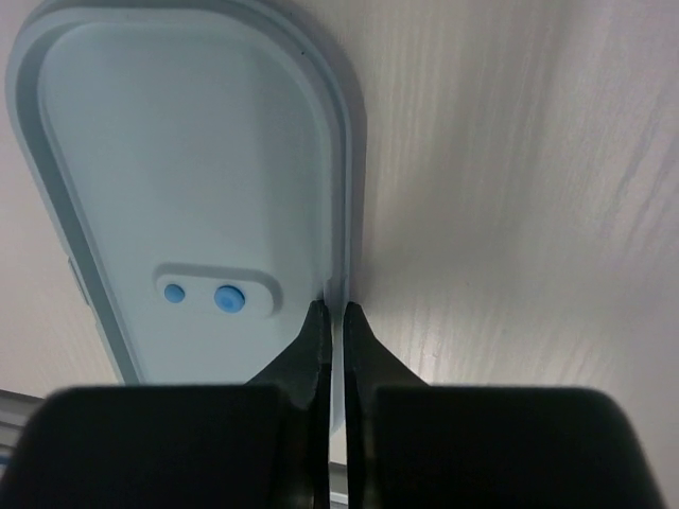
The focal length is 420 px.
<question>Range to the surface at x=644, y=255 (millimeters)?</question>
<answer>119 mm</answer>
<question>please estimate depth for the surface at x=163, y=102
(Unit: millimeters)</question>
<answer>115 mm</answer>
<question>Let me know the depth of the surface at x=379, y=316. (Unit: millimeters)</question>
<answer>153 mm</answer>
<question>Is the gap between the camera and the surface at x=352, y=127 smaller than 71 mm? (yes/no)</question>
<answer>no</answer>
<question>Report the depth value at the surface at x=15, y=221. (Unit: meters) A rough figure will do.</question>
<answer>0.17 m</answer>
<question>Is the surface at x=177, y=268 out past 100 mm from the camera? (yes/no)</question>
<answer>yes</answer>
